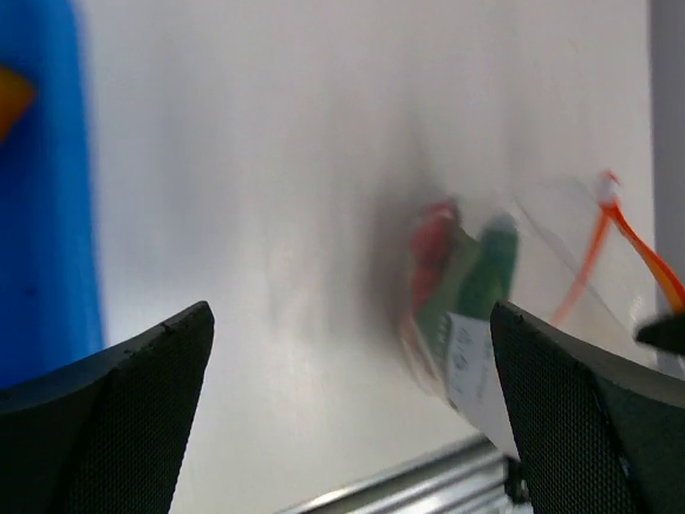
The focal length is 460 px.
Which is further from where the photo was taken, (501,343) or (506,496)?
(506,496)

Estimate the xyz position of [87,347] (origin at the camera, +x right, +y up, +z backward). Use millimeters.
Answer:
(-132, -47, -242)

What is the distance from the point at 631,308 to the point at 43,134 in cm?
73.9

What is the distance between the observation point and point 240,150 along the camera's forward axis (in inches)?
15.50

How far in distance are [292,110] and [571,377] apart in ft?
1.204

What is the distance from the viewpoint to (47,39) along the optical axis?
240 mm

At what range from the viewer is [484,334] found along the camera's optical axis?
13.03 inches

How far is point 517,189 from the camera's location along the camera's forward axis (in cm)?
54.4

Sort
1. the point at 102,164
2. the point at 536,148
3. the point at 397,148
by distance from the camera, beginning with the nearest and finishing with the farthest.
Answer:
the point at 102,164 → the point at 397,148 → the point at 536,148

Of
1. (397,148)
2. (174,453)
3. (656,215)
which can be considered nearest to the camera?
(174,453)

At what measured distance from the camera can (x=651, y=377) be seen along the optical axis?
0.278ft

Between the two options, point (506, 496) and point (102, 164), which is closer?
point (102, 164)

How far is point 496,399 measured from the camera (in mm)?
319

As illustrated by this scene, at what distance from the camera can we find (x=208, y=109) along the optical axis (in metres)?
0.381

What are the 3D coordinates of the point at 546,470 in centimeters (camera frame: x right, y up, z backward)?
(4.8, -5.0, -10.7)

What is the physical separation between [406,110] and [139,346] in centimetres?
41.5

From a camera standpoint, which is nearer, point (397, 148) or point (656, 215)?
point (397, 148)

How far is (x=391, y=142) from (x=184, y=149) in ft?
0.650

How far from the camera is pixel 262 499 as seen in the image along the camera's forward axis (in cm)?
41.9

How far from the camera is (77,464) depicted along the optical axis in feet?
0.261

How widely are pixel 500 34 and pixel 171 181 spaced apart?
401 mm

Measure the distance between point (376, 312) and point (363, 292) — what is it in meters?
0.026

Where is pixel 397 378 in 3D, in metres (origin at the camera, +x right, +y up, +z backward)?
(0.057, -0.125, -0.479)
